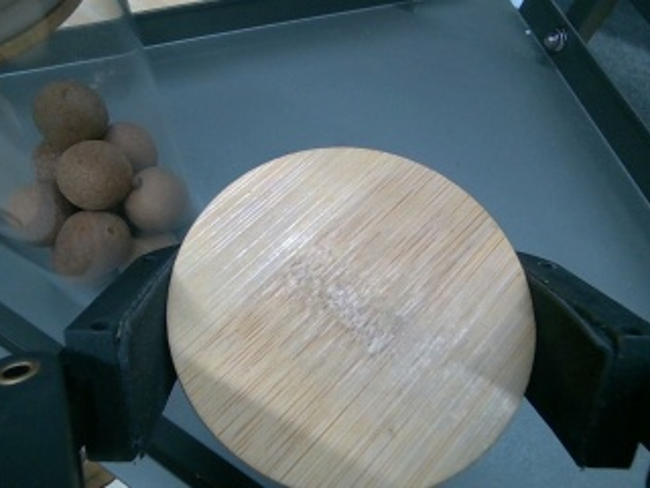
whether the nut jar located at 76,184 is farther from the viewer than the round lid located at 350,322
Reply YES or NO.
YES.

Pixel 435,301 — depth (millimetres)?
About 72 millimetres.

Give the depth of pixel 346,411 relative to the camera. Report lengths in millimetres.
About 63 millimetres.

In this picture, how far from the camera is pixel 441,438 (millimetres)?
About 63 millimetres.

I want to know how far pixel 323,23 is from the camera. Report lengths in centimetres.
About 23.7 centimetres.

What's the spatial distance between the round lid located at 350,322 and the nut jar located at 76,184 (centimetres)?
About 7.3 centimetres.

